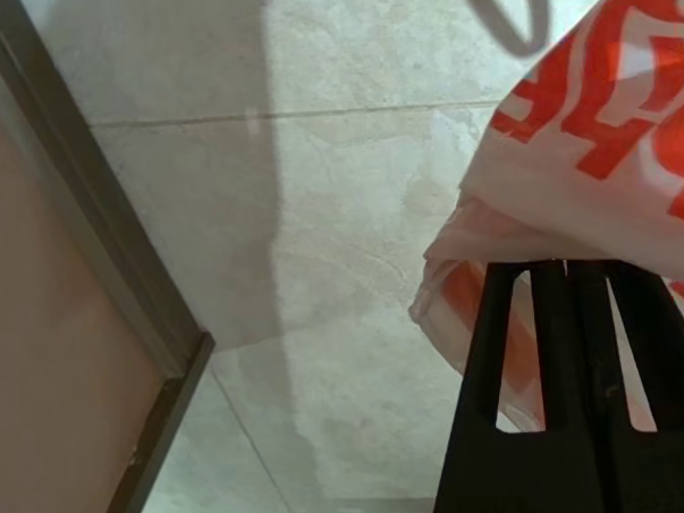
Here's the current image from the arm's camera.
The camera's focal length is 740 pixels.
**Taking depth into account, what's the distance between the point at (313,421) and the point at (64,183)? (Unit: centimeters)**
27.7 cm

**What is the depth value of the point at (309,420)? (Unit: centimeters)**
61.3 cm

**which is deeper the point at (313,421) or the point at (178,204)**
the point at (313,421)

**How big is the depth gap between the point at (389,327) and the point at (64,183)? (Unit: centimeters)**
8.4 cm

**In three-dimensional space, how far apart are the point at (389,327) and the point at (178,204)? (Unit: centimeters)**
15.9 cm

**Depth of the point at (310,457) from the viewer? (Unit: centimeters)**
65.0 cm

